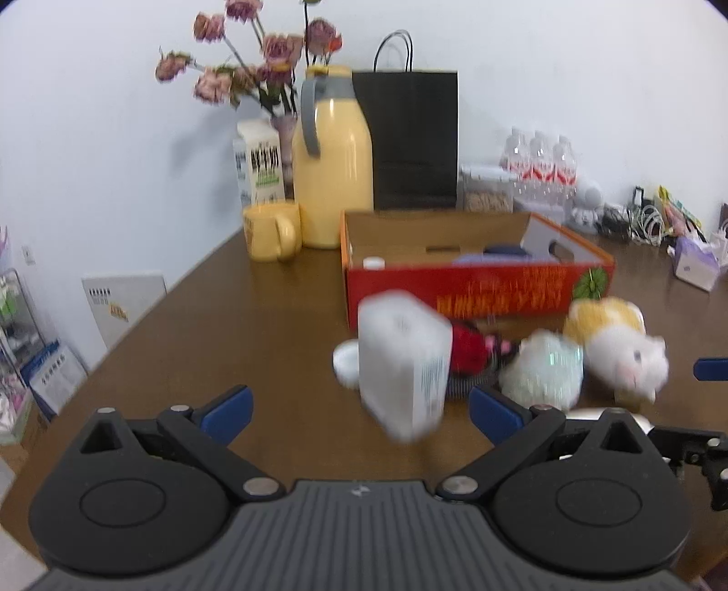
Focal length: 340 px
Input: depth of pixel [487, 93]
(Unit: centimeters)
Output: 63.0 centimeters
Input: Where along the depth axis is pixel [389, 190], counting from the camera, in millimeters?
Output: 660 millimeters
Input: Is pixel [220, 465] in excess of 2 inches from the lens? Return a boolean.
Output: true
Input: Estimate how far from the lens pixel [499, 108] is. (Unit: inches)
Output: 25.4 inches
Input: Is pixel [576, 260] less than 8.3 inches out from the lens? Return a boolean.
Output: false
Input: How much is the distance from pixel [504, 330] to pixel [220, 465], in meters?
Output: 0.325 meters
